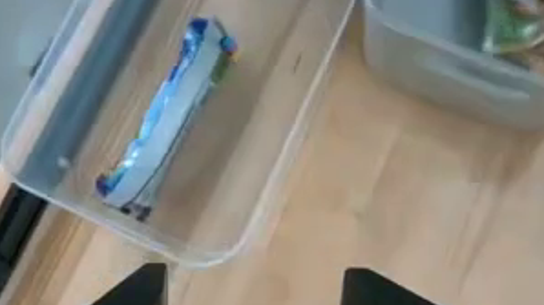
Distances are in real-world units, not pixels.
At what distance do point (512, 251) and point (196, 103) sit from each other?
0.688ft

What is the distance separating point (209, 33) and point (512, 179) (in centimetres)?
20.8

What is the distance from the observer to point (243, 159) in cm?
38.6

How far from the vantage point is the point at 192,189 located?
38.2 cm

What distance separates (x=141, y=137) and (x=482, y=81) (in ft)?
0.659

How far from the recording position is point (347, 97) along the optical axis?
15.61 inches

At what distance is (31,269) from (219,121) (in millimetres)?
158

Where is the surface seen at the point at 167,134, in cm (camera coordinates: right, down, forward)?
(-6.6, -1.1, 36.4)

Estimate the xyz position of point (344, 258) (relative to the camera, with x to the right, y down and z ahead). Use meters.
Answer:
(0.043, 0.065, 0.364)

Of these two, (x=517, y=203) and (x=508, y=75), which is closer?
(x=508, y=75)

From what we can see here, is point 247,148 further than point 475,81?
Yes

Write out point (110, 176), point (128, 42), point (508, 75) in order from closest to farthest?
point (508, 75)
point (110, 176)
point (128, 42)

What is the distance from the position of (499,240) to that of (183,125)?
20.3 cm

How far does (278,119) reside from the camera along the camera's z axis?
39.4 centimetres

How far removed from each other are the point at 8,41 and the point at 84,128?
44.64 inches

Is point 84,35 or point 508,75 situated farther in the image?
point 84,35

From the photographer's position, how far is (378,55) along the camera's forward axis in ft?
1.204

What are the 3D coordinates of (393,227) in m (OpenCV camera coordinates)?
(0.073, 0.046, 0.369)

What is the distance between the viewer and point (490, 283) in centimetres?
35.6

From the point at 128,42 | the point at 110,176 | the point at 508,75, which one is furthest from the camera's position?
the point at 128,42

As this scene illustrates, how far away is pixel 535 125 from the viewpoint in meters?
0.365

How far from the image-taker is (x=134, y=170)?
0.356 meters

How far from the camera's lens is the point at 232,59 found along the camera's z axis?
0.400 meters
